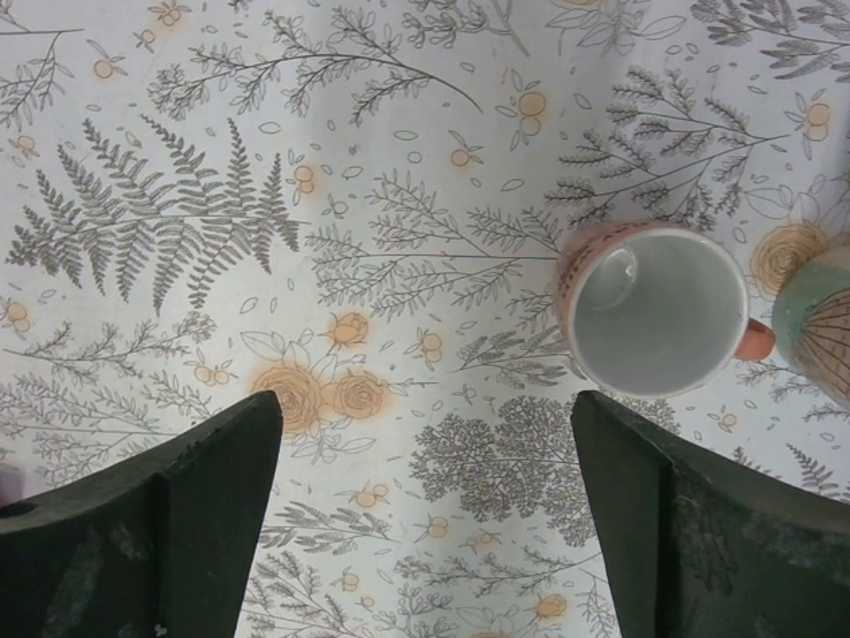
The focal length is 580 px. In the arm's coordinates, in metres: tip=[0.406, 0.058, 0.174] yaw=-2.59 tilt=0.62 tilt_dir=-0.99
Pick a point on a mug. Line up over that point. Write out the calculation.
Mug: pixel (651, 295)
Where the gripper would land: (435, 285)
Error right in the image: about 0.106 m
Error up in the image: about -0.001 m
Image right, in the arm's axes = (cos(yaw), sin(yaw)) = (cos(-2.59), sin(-2.59)) = (-0.852, -0.524)
Image up, in the arm's axes = (-sin(yaw), cos(yaw)) = (0.524, -0.852)
Move = error right * image right + error up * image up = 0.106 * (-0.852, -0.524) + (-0.001) * (0.524, -0.852) = (-0.091, -0.055) m
Goal = tip + move = (0.406, 0.058) + (-0.091, -0.055) = (0.315, 0.003) m
Length of the move = sqrt((-0.091)^2 + (-0.055)^2) = 0.106 m
Lined up to begin with (within 0.02 m)? 0.106 >= 0.02, so no
